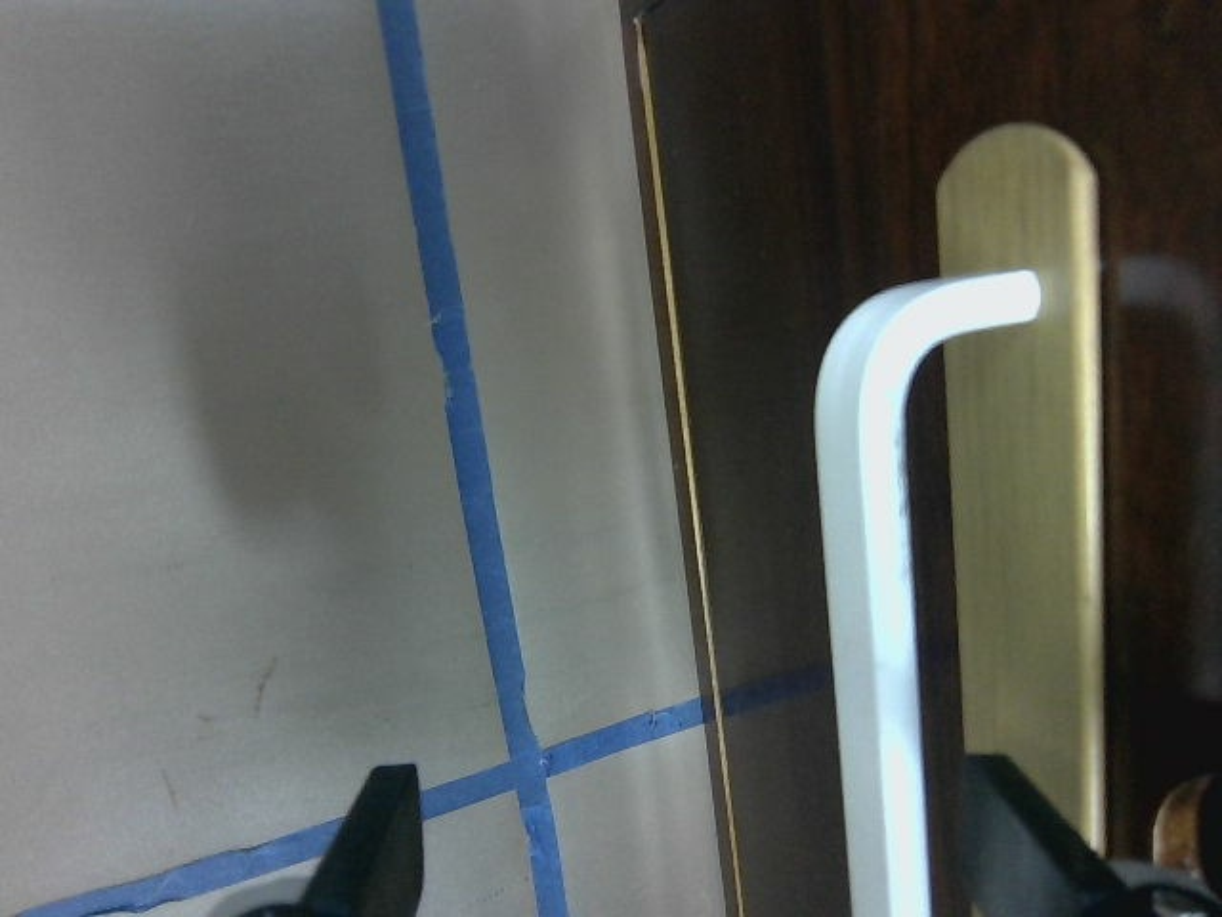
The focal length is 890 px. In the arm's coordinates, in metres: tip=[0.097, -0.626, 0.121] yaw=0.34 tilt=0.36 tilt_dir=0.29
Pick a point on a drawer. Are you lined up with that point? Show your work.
Drawer: pixel (802, 287)
Going straight down, the gripper lands at: (517, 599)
Error right in the picture ≈ 0.046 m
Error up in the picture ≈ 0.091 m
Picture right, in the arm's axes = (cos(yaw), sin(yaw)) = (cos(0.34), sin(0.34)) = (0.943, 0.333)
Picture up, in the arm's axes = (-sin(yaw), cos(yaw)) = (-0.333, 0.943)
Move = error right × picture right + error up × picture up = 0.046 × (0.943, 0.333) + 0.091 × (-0.333, 0.943) = (0.013, 0.101) m
Goal = tip + move = (0.097, -0.626) + (0.013, 0.101) = (0.110, -0.525) m
Length of the move = √(0.013² + 0.101²) = 0.102 m
Lined up (within 0.02 m)? 0.102 ≥ 0.02, so no
